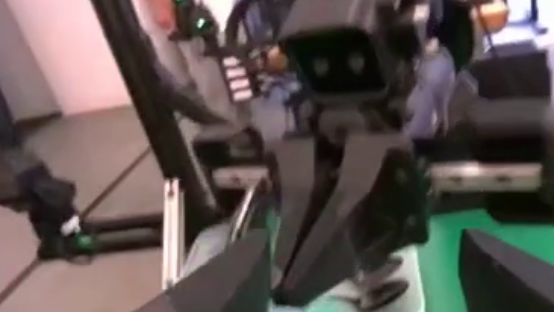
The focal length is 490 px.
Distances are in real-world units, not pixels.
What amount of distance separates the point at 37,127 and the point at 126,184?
216.8 cm

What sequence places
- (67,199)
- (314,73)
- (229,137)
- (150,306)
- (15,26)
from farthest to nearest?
(15,26)
(67,199)
(229,137)
(314,73)
(150,306)

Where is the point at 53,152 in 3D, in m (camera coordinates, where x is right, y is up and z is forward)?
(-1.766, 0.026, 4.133)

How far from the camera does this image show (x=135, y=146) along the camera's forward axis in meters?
3.779

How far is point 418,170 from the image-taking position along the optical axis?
0.670 feet

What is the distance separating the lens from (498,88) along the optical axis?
1.613 metres

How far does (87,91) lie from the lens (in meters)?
4.474

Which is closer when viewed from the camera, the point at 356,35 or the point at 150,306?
the point at 150,306

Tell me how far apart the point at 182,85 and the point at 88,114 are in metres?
4.545

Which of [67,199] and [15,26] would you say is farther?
[15,26]

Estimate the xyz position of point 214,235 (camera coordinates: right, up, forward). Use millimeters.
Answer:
(-73, -96, 601)

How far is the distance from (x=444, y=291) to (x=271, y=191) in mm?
304

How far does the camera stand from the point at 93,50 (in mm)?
4307

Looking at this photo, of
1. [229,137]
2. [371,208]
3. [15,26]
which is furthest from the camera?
[15,26]

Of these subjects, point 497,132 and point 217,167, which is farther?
point 217,167

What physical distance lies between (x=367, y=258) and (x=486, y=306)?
0.122 meters

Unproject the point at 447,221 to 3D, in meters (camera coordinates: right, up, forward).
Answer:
(0.213, -0.082, 0.591)

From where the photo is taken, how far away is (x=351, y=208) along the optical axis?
0.644 ft

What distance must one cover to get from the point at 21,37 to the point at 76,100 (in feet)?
2.106

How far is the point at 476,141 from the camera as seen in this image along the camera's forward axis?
0.206m

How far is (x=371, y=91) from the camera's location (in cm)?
23.4

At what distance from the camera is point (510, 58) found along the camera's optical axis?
1.572 metres

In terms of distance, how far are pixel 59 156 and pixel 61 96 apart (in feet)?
2.410
